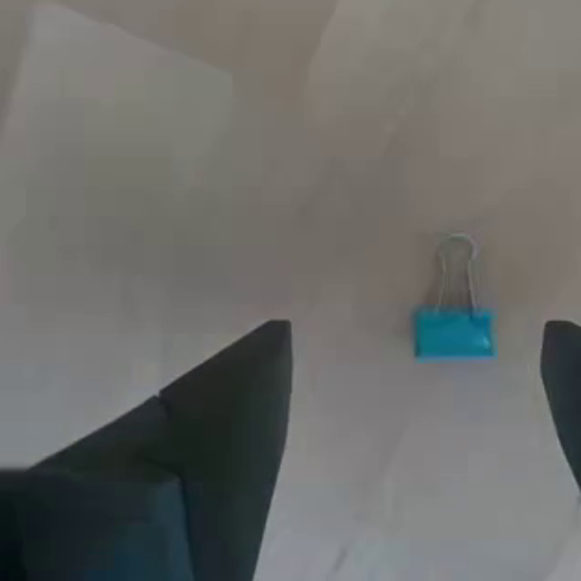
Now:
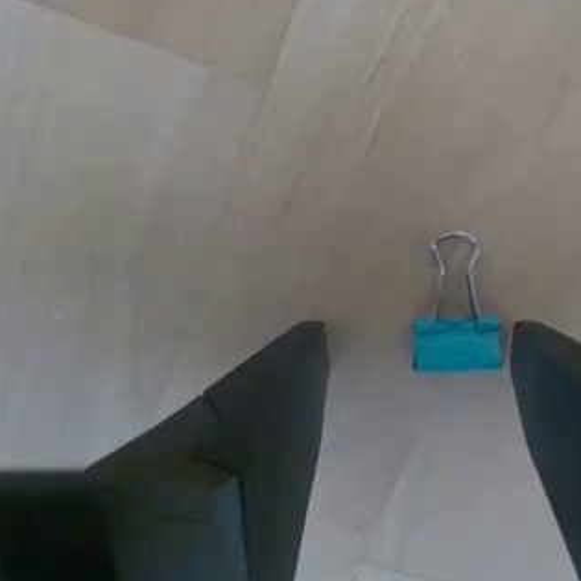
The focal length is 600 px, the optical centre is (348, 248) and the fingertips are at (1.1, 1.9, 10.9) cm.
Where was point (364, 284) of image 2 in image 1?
[369, 279]
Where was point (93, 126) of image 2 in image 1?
[132, 131]
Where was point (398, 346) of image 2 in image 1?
[400, 334]
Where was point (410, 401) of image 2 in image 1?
[410, 382]
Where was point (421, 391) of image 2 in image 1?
[421, 374]
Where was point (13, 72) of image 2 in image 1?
[63, 80]
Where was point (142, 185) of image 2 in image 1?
[175, 186]
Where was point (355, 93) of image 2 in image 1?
[367, 110]
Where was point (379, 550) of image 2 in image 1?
[371, 514]
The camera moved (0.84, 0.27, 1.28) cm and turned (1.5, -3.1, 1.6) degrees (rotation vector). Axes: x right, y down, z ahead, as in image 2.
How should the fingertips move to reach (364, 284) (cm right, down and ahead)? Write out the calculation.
Same point in image 1: (369, 279)
Lens distortion: small
Without the rotation = (369, 279) rotated by (-1.5, 3.1, -1.6) degrees = (403, 294)
Disparity in x = 403 − 364 = 39 px
Pixels from centre = 403 − 348 = 55 px
Depth = (focal length × move right − pixels from centre × move ahead) / disparity = (600 × 0.84 − 55 × 1.28) / 39 = (504 − 70.4) / 39 = 433.6 / 39 = 11.1 cm
Right of the camera = (x − centre x) × depth / focal length = (364 − 348) × 11.1 / 600 = 0.3 cm
Down from the camera = (y − centre y) × depth / focal length = (284 − 248) × 11.1 / 600 = 0.7 cm
From the fingertips = (right, down, depth) − fingertips = (0.3, 0.7, 11.1) − (1.1, 1.9, 10.9) = (-0.8, -1.2, 0.2) cm
Between the fingers? maybe
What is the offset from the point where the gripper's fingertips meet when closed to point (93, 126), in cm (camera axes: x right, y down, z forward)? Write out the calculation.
Same point in image 1: (132, 131)
Lens distortion: small
Without the rotation = (132, 131) rotated by (-1.5, 3.1, -1.6) degrees = (166, 155)
Disparity in x = 166 − 93 = 73 px
Pixels from centre = 166 − 348 = -182 px
Depth = (focal length × move right − pixels from centre × move ahead) / disparity = (600 × 0.84 − (-182) × 1.28) / 73 = (504 − (-232.96)) / 73 = 736.96 / 73 = 10.1 cm
Right of the camera = (x − centre x) × depth / focal length = (93 − 348) × 10.1 / 600 = -4.3 cm
Down from the camera = (y − centre y) × depth / focal length = (126 − 248) × 10.1 / 600 = -2.1 cm
From the fingertips = (right, down, depth) − fingertips = (-4.3, -2.1, 10.1) − (1.1, 1.9, 10.9) = (-5.4, -4.0, -0.8) cm
Between the fingers? no
